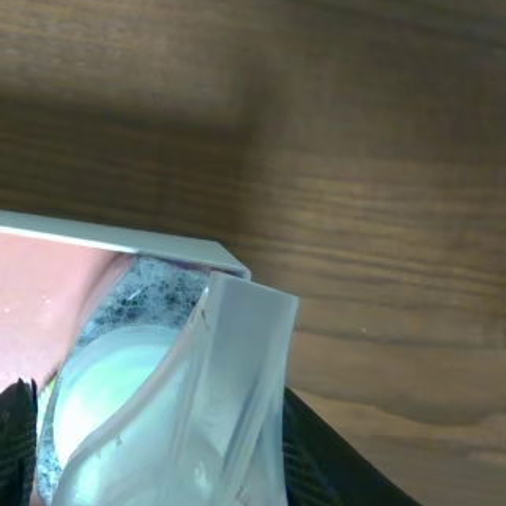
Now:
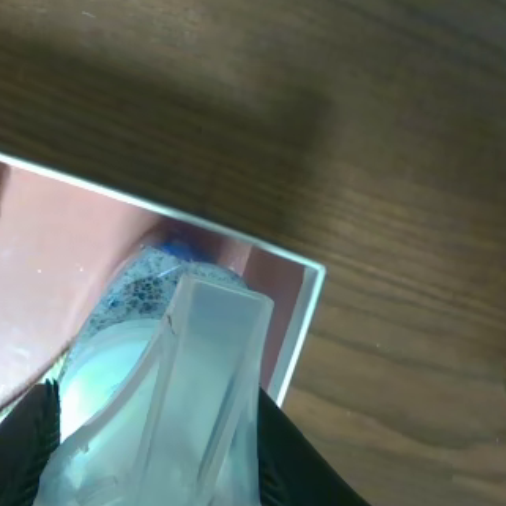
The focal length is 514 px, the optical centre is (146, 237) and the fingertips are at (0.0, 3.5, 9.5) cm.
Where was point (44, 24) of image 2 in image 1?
out of view
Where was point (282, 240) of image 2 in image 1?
[241, 240]
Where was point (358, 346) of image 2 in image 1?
[343, 334]
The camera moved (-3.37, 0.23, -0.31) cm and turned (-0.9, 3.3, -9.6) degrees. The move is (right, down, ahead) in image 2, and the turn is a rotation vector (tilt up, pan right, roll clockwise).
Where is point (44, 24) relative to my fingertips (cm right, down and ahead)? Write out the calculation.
Match in image 1: out of view, so can't triangulate
Estimated depth ~ 23.4 cm
Right of the camera = (x - centre x) * depth / focal length = (44 - 146) * 23.4 / 514 = -4.6 cm
Down from the camera = (y - centre y) * depth / focal length = (24 - 237) * 23.4 / 514 = -9.7 cm
Offset = (right, down, depth) - fingertips = (-4.6, -9.7, 23.4) - (0.0, 3.5, 9.5) = (-4.6, -13.2, 13.9) cm
Between the fingers? no
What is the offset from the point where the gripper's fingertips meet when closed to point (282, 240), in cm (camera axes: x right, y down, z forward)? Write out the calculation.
Match in image 1: (241, 240)
Lens distortion: small
Without the rotation = (241, 240) rotated by (0.9, -3.3, 9.6) degrees = (210, 245)
Shift in x = 210 - 282 = -72 px
Pixels from centre = 210 - 146 = 64 px
Depth = (focal length * move right - pixels from centre * move ahead) / shift = (514 * (-3.37) - 64 * (-0.31)) / (-72) = (-1732.18 - (-19.84)) / (-72) = -1712.34 / (-72) = 23.8 cm
Right of the camera = (x - centre x) * depth / focal length = (282 - 146) * 23.8 / 514 = 6.3 cm
Down from the camera = (y - centre y) * depth / focal length = (240 - 237) * 23.8 / 514 = 0.1 cm
Offset = (right, down, depth) - fingertips = (6.3, 0.1, 23.8) - (0.0, 3.5, 9.5) = (6.3, -3.4, 14.3) cm
Between the fingers? no
